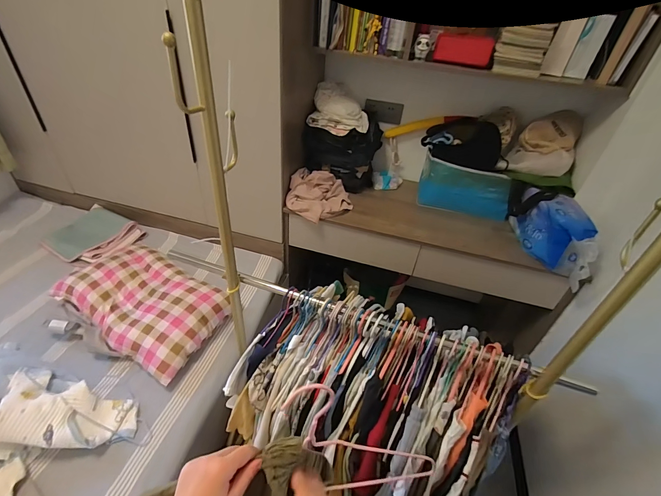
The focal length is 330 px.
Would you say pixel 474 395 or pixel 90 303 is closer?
pixel 474 395

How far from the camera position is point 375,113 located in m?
1.459

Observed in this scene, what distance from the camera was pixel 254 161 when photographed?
1223mm

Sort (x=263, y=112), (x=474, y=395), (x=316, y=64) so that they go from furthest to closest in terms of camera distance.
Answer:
(x=316, y=64), (x=263, y=112), (x=474, y=395)

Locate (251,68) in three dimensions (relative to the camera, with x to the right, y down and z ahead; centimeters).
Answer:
(-24.9, -56.5, 103.6)

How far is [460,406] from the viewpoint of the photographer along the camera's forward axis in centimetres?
76.6

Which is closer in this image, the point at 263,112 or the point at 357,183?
the point at 263,112

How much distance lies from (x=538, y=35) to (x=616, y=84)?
0.295m

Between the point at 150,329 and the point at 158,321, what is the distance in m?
0.033

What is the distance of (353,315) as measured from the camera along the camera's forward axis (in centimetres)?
82.1

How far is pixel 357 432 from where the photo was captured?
777mm

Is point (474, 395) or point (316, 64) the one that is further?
point (316, 64)

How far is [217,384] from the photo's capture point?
3.426 feet

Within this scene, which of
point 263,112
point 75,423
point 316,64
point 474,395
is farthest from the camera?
point 316,64

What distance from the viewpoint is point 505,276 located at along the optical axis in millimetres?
1328

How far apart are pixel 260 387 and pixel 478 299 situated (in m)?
1.431

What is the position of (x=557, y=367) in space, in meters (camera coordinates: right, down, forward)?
(0.454, 0.239, 0.659)

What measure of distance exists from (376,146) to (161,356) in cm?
115.5

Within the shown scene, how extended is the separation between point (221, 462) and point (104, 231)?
1.565 m

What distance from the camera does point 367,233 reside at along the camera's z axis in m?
1.341

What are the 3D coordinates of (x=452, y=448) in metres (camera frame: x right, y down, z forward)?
(0.278, 0.454, 0.748)

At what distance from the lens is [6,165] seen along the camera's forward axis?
144.2 cm

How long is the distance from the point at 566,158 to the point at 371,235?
744 millimetres
